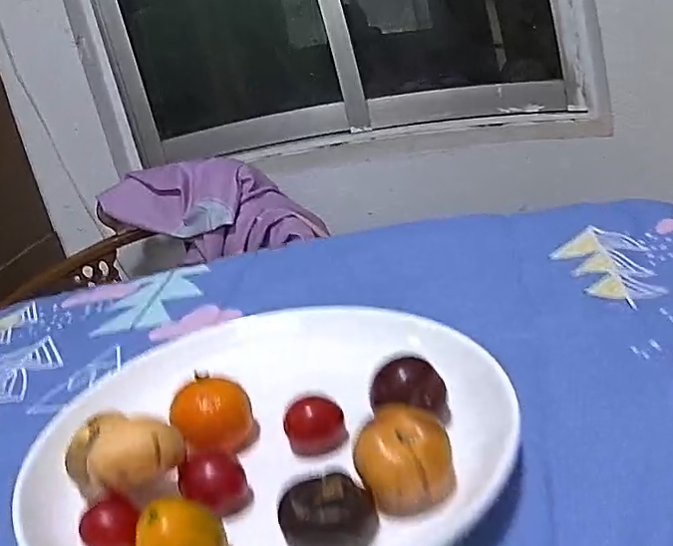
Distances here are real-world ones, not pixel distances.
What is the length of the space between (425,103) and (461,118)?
92mm

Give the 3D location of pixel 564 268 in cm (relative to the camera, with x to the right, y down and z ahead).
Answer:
(19.1, -1.2, 49.2)

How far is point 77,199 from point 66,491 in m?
1.342

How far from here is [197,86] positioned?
1.536 metres

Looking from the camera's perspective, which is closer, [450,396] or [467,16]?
[450,396]

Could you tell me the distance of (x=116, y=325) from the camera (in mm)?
545

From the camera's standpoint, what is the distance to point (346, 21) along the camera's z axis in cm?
140.7

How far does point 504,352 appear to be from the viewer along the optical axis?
38.8 cm

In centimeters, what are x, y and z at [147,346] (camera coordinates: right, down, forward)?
(-15.7, 5.9, 49.3)

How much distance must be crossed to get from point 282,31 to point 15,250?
0.844 metres

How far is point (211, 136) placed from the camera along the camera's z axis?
1.563 m

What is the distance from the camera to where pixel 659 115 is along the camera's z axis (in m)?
1.283

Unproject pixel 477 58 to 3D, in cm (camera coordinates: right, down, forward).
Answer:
(35.3, -54.2, 143.1)

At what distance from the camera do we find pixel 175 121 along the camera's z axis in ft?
5.165

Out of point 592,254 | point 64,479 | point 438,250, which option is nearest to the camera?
point 64,479

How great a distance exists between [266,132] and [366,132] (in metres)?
0.255

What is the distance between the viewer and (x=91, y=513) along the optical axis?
0.245 metres

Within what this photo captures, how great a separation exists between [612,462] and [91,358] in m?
0.413

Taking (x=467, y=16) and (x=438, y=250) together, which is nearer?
(x=438, y=250)

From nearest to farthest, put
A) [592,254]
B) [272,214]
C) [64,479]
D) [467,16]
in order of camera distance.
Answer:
[64,479]
[592,254]
[272,214]
[467,16]

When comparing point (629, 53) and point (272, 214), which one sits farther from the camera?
point (629, 53)

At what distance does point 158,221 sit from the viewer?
46.97 inches

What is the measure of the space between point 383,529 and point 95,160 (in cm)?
141.6
